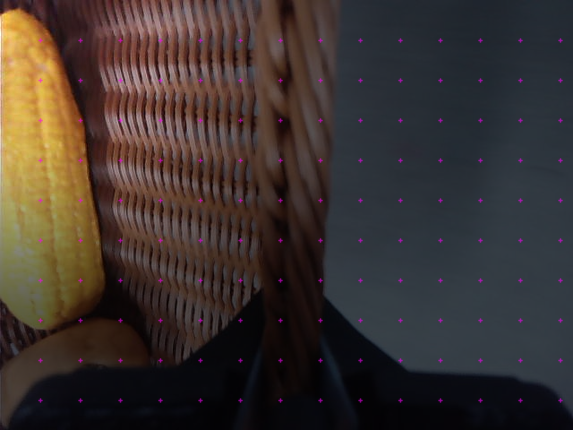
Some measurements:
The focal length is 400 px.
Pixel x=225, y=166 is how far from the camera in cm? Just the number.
16.6
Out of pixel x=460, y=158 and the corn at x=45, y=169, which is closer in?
corn at x=45, y=169
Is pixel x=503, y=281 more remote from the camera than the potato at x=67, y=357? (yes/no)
yes
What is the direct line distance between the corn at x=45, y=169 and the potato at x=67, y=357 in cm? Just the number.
8.1
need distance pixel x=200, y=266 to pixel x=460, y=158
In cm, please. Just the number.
19.9
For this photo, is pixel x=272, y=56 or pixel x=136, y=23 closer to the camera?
pixel x=272, y=56
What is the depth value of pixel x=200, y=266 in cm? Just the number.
17.8
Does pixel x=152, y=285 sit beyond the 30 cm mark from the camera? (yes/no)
no
